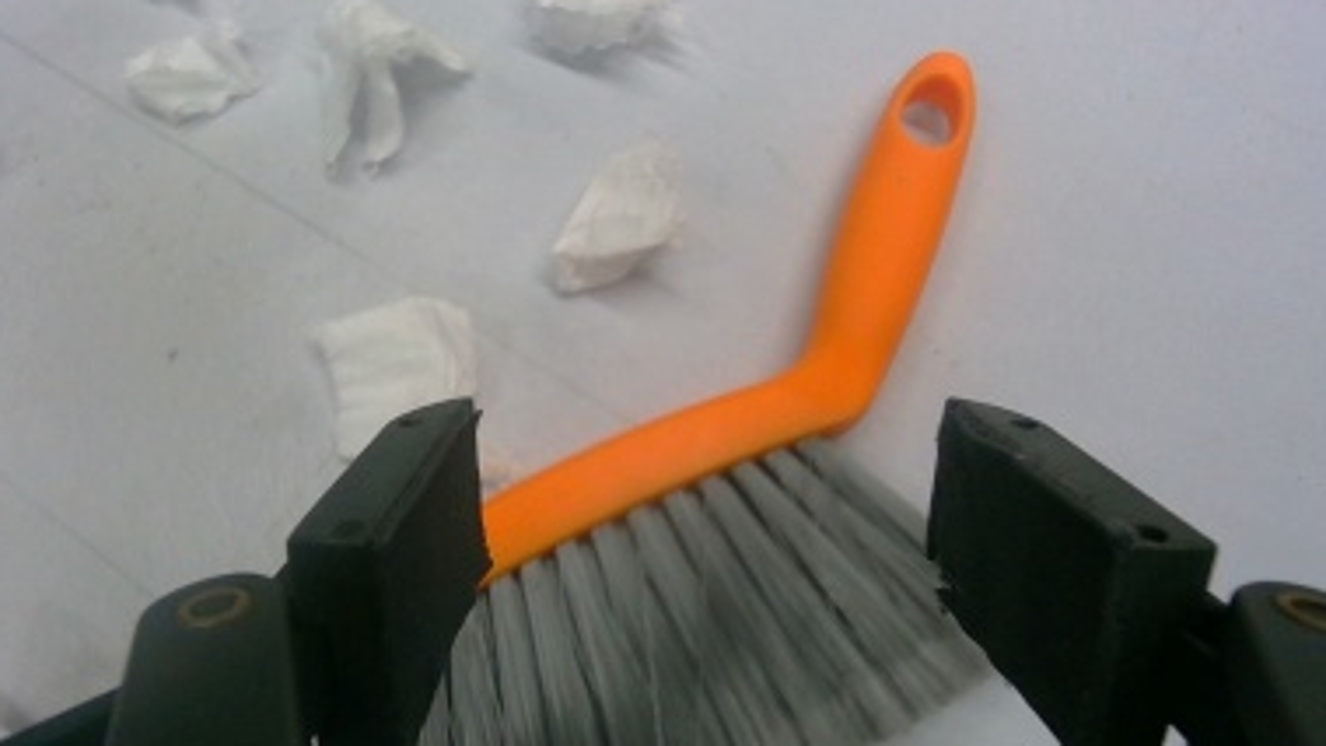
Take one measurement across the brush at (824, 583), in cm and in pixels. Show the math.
True size ≈ 8.1 cm
Edges: (658, 421), (943, 700)
Size in the image = √((943 − 658)² + (700 − 421)²) = 399 px
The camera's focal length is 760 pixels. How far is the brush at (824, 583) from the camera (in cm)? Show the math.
Distance = focal length × true size ÷ size in the image = 760 × 8.1 ÷ 399 = 15.4 cm
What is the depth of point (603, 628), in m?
0.15
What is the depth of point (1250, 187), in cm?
20.5
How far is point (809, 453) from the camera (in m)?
0.17
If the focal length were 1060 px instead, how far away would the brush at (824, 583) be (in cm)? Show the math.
Distance = focal length × true size ÷ size in the image = 1060 × 8.1 ÷ 399 = 21.5 cm
